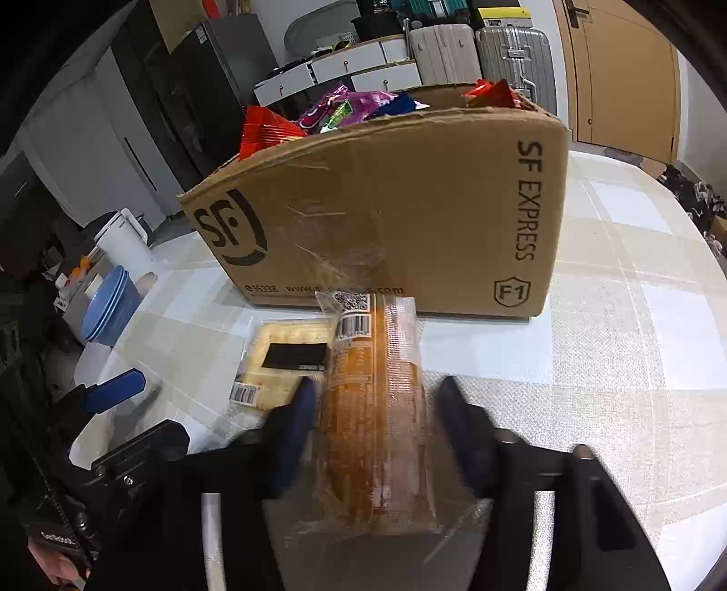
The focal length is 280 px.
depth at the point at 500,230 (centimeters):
10
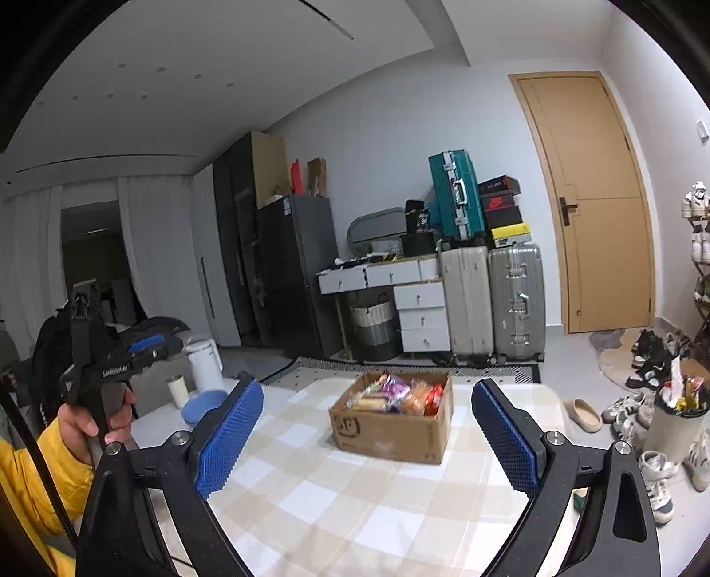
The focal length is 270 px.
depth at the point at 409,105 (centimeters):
206
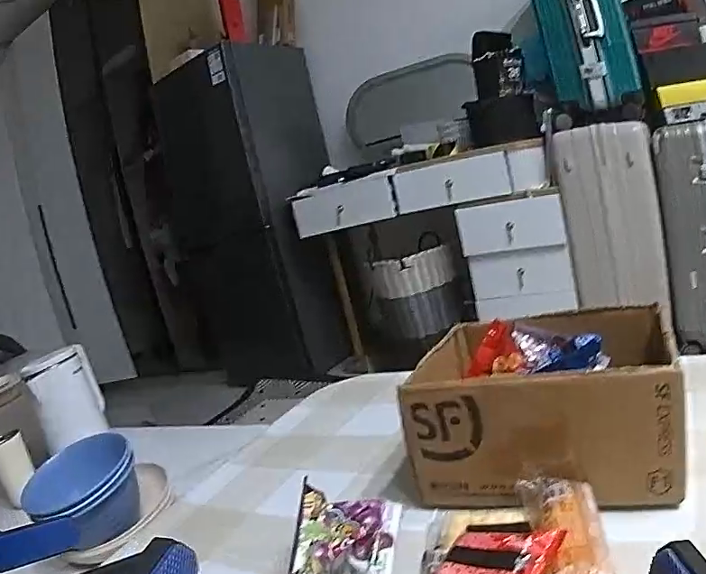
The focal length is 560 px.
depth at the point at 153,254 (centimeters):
292
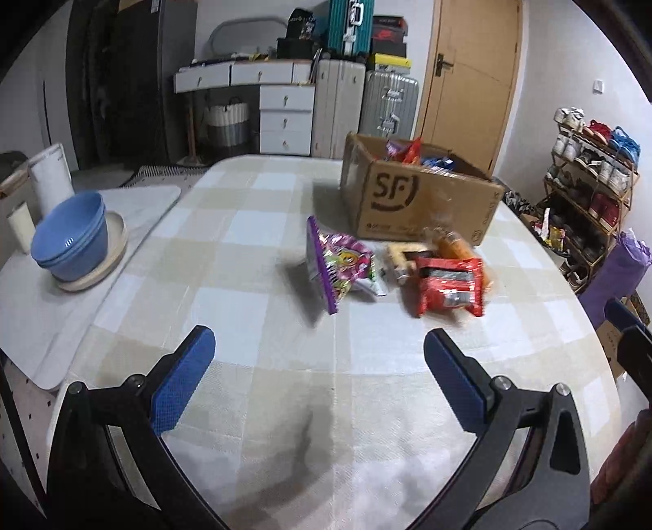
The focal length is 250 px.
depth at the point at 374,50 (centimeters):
144
